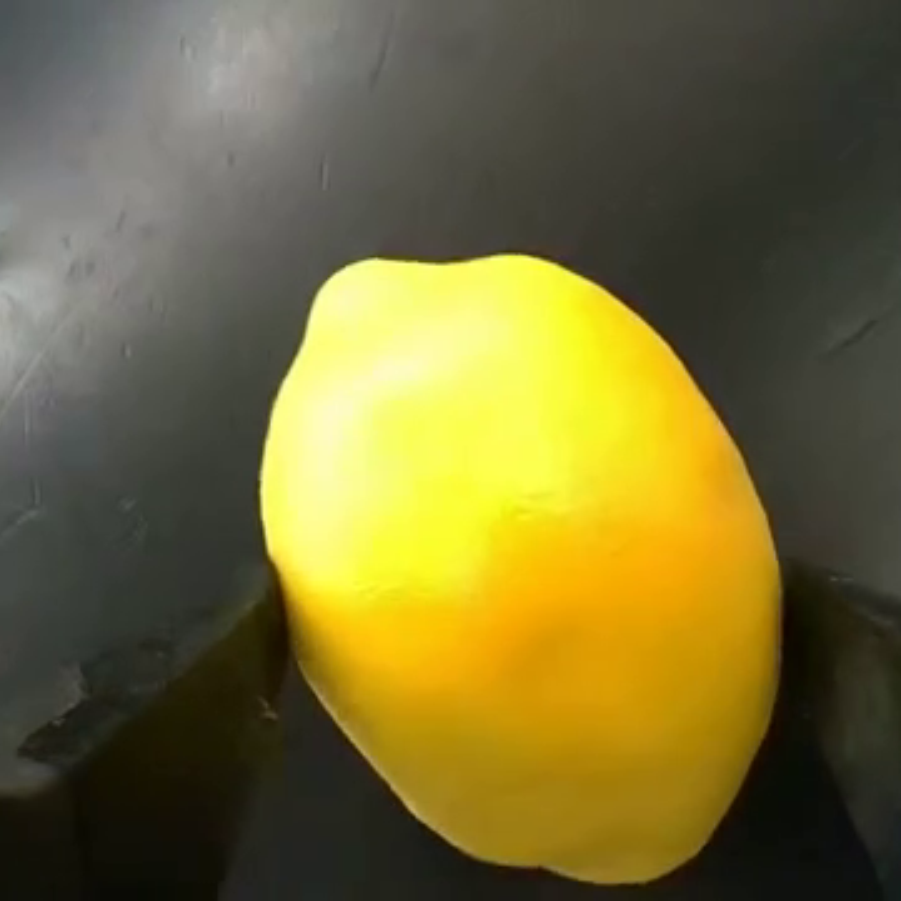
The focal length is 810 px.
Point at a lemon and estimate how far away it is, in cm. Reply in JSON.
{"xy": [516, 529], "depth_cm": 8.9}
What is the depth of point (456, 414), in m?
0.095
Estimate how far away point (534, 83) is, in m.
0.161
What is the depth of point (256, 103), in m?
0.182
